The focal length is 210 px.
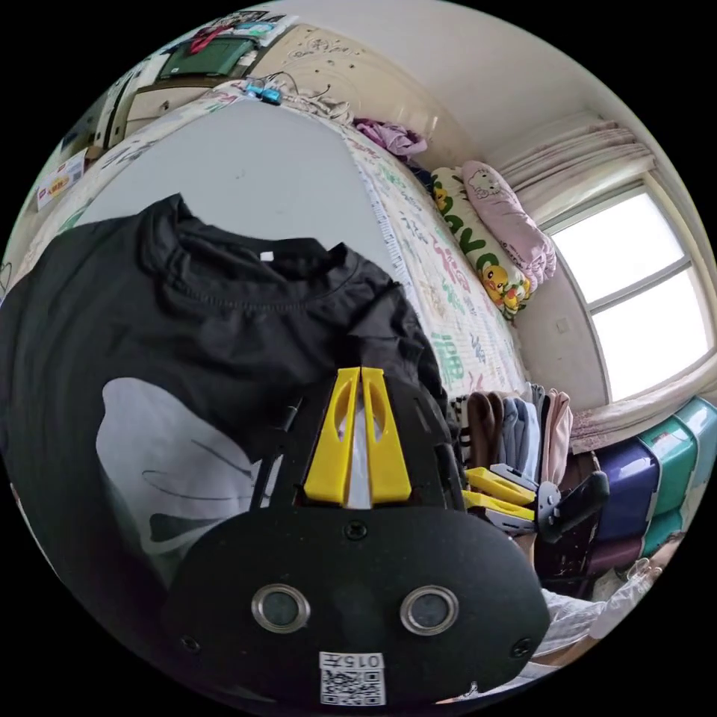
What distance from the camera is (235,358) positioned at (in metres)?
0.152

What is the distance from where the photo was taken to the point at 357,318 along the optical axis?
0.241m

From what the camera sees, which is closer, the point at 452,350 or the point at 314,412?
the point at 314,412

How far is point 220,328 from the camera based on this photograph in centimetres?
14.8

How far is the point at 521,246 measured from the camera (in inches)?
31.31

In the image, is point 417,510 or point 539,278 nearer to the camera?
point 417,510

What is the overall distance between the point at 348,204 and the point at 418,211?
0.533m

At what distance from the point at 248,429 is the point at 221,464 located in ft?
0.112

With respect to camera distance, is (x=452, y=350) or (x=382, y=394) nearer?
(x=382, y=394)

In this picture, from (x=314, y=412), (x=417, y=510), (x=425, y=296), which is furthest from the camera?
(x=425, y=296)

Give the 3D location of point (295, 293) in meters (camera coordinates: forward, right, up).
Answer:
(0.201, -0.068, 0.073)

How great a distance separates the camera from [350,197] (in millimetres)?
386

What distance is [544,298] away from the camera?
1.214 m

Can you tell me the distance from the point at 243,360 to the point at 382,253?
0.332m

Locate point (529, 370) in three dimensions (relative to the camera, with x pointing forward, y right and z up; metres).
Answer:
(1.340, 1.330, -0.040)

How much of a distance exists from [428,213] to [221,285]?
104.4 centimetres

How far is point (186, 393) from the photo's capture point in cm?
12.2

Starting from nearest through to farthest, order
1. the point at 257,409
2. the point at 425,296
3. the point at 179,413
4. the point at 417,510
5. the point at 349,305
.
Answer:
1. the point at 417,510
2. the point at 179,413
3. the point at 257,409
4. the point at 349,305
5. the point at 425,296

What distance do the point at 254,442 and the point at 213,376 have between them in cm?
6.1

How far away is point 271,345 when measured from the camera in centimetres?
17.5

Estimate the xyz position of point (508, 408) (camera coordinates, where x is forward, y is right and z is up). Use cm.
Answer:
(33.2, 27.7, -8.3)

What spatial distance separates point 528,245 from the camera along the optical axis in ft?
2.511

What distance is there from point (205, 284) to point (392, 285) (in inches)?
9.48
